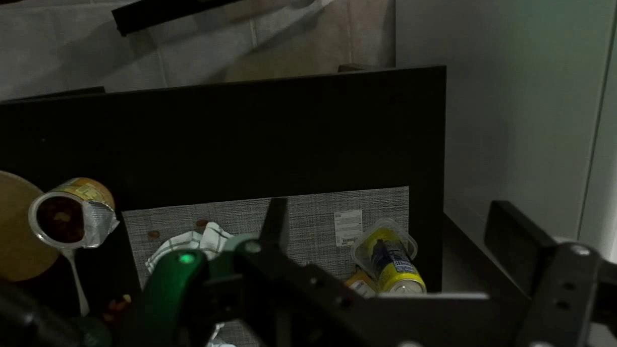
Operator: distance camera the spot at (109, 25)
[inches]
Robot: The spot at (109, 25) sits about 46.3 in away.
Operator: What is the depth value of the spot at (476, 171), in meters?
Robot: The spot at (476, 171) sits about 0.737 m away.
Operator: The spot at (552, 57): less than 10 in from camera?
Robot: no
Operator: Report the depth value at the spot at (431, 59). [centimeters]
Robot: That's 89.6 cm.
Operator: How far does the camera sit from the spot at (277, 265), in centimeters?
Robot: Maybe 10.4 cm.
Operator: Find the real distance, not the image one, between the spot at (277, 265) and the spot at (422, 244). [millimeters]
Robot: approx 561 mm
